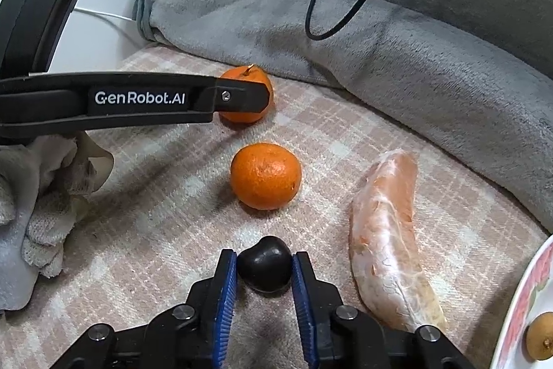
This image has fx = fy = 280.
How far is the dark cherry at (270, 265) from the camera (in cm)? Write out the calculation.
Actual span ≈ 2.5 cm
Edge pixels: (245, 283), (290, 252)
Span in pixels = √((290 - 245)² + (283 - 252)²) = 55 px
Distance from the camera = focal length · actual span / span in pixels = 280 · 2.5 / 55 = 12.7 cm
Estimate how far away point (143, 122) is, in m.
0.085
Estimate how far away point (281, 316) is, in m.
0.121
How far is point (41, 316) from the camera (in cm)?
12.2
